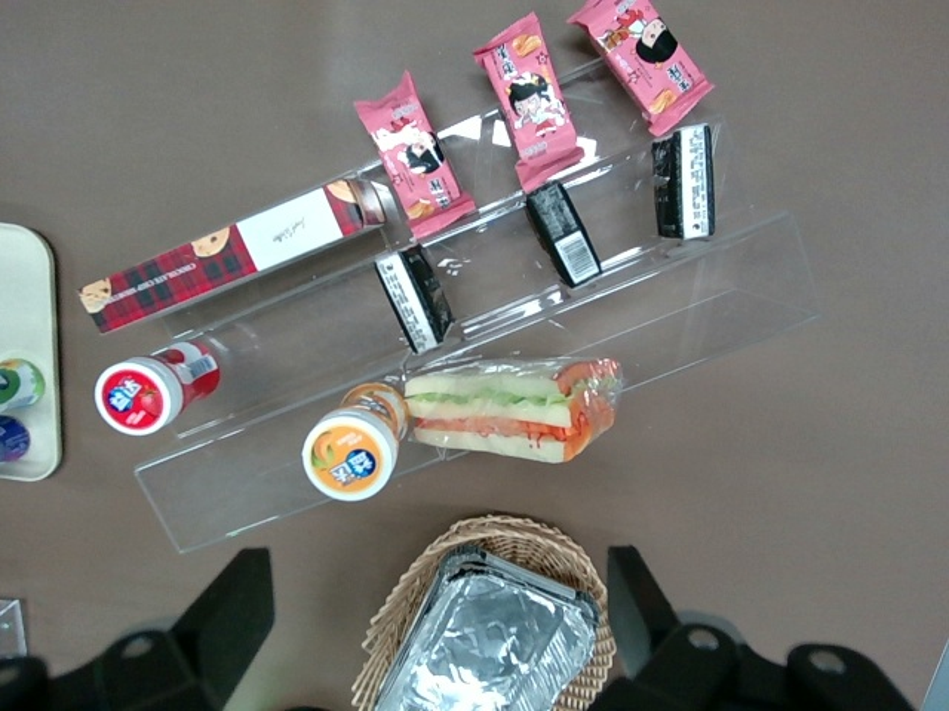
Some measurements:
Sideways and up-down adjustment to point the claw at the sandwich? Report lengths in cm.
4.1 right, 0.3 up
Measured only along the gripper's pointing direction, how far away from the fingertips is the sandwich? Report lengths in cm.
16.2
